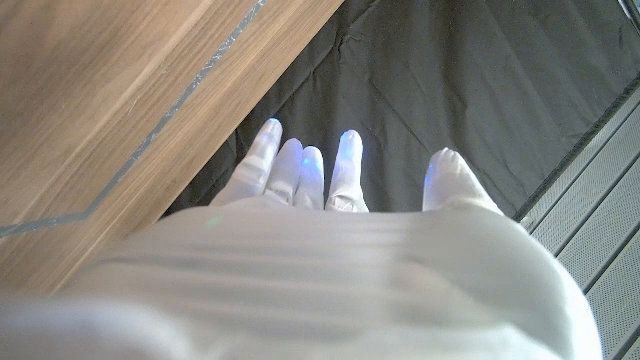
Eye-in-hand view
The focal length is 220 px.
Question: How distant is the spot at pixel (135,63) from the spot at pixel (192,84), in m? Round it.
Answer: about 0.10 m

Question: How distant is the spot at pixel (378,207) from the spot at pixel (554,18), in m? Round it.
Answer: about 0.76 m

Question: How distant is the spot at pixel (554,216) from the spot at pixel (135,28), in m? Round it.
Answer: about 1.82 m

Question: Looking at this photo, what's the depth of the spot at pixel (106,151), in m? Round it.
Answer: about 0.30 m

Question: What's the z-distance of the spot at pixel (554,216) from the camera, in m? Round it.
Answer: about 1.24 m

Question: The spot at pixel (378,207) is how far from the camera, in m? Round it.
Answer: about 0.66 m

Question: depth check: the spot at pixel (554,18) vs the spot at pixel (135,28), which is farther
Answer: the spot at pixel (554,18)

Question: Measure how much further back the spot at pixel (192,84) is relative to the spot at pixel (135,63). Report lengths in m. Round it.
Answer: about 0.09 m

